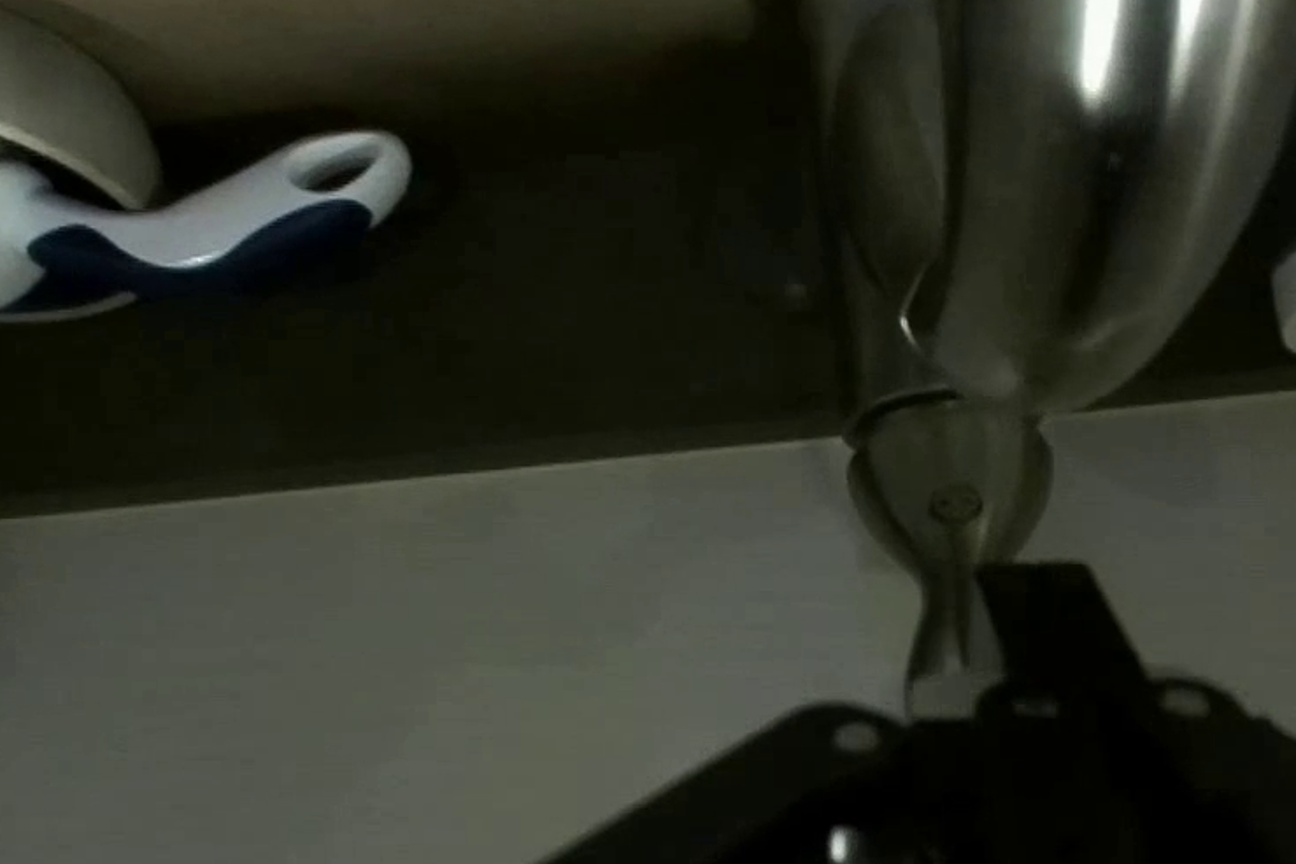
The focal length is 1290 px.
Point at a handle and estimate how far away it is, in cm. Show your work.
Location: (290, 209)
Endpoints: (35, 263), (406, 188)
Size in the image = √((406 − 35)² + (263 − 188)²) = 379 px
Physical size ≈ 10.5 cm
Depth = focal length × physical size / size in the image = 1290 × 10.5 / 379 = 35.7 cm
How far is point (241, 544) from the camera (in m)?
0.44
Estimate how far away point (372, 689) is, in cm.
42.9
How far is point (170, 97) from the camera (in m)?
0.39
